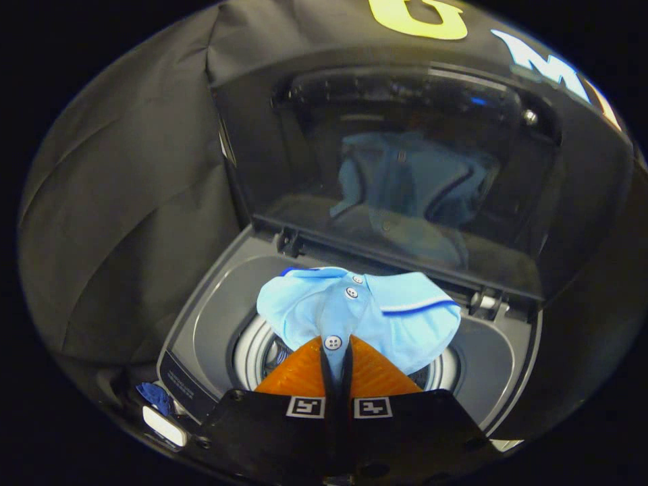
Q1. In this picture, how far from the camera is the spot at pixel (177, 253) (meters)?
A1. Depth: 0.57 meters.

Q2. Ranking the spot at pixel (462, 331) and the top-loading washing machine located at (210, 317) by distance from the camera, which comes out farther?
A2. The top-loading washing machine located at (210, 317) is further.

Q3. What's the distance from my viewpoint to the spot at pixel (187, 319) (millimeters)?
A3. Estimated at 218 millimeters.

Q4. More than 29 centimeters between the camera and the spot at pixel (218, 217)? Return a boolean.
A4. True

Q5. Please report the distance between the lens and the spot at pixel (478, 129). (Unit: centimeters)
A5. Close to 10 centimeters.

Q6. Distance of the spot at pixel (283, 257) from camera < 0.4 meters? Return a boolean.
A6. True

